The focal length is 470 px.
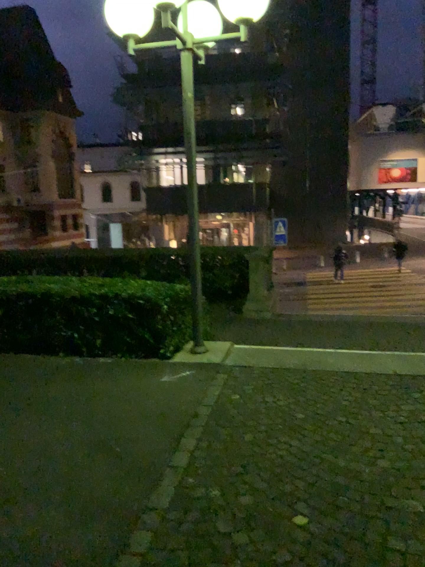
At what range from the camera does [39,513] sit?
255 centimetres

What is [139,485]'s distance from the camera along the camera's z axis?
2777mm

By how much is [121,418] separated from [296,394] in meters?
1.50

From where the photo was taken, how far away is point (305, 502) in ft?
8.46

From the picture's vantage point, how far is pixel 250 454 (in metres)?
3.12

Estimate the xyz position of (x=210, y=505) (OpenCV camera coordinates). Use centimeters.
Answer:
(-1, 124, 258)

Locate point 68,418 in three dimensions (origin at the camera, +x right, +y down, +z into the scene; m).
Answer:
(-1.14, 1.12, 3.76)

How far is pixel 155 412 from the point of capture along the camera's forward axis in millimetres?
3803

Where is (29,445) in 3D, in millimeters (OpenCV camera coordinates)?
(-1290, 1184, 3332)

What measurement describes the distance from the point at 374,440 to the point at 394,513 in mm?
818

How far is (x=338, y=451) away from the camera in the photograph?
123 inches

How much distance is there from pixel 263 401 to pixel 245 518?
1.56 metres

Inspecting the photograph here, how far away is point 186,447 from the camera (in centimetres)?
322

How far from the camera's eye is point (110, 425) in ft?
11.8

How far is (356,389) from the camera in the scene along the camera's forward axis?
416 cm
